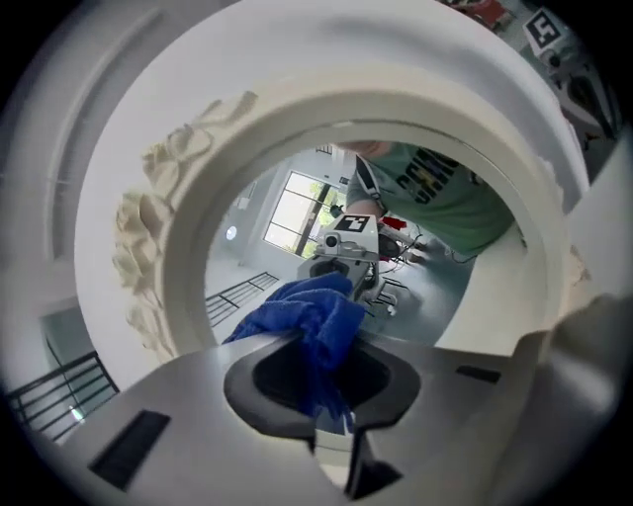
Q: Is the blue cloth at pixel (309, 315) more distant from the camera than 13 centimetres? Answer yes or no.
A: no
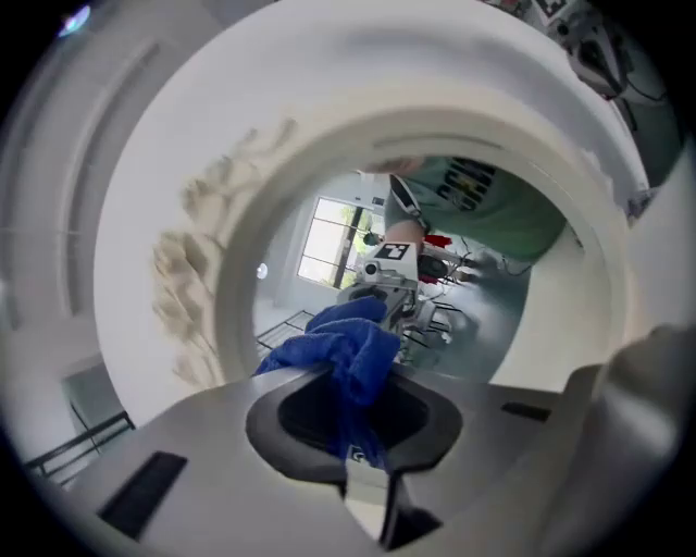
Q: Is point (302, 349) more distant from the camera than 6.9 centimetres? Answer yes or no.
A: yes
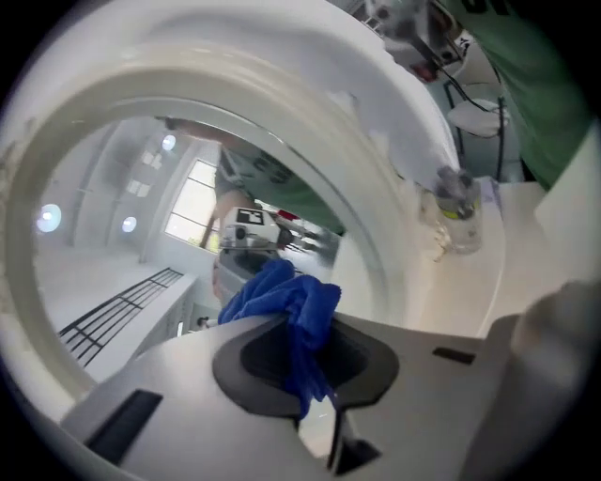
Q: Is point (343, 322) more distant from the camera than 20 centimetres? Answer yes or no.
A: no
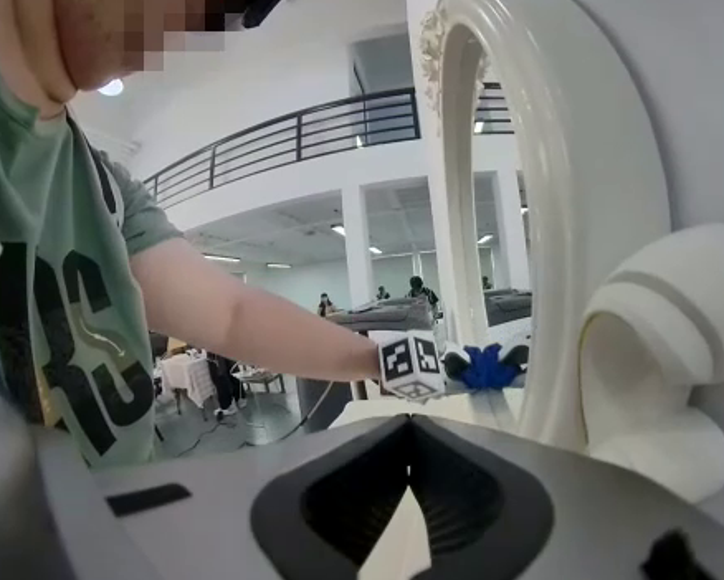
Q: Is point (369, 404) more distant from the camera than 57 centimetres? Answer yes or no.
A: yes
